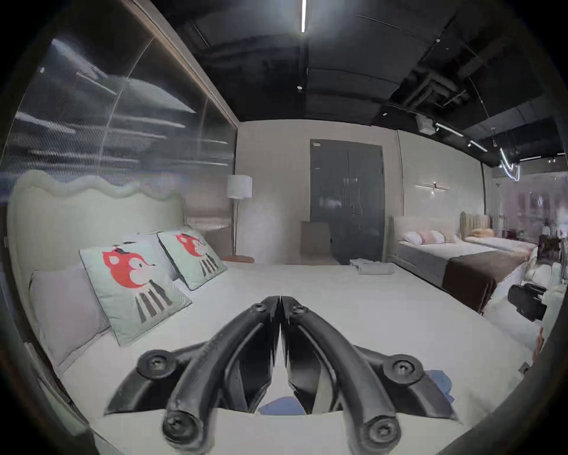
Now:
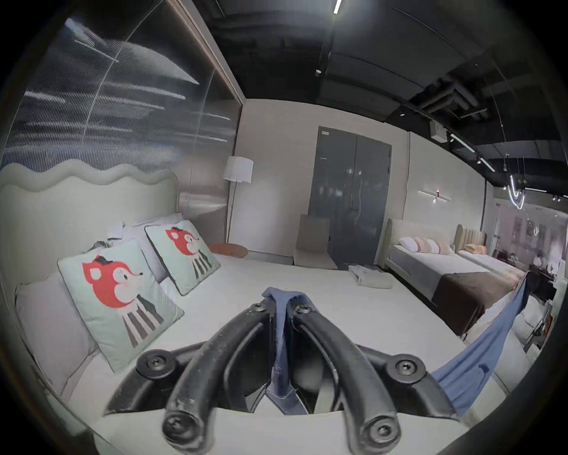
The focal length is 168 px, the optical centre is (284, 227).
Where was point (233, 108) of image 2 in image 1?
[229, 132]
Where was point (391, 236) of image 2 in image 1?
[394, 233]
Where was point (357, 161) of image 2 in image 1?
[350, 167]
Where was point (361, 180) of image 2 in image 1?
[358, 186]
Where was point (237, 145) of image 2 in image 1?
[236, 167]
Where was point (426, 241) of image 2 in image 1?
[430, 232]
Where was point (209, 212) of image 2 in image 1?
[216, 229]
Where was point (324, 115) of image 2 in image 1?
[314, 128]
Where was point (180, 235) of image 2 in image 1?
[188, 239]
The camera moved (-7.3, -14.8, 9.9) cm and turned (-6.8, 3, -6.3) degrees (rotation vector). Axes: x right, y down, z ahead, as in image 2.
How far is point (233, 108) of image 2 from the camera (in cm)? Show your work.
Match in image 1: (229, 132)
Lens distortion: too large to triangulate
Depth ≈ 219.8 cm
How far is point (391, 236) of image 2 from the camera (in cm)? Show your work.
Match in image 1: (394, 233)
Lens distortion: too large to triangulate
Depth ≈ 260.5 cm
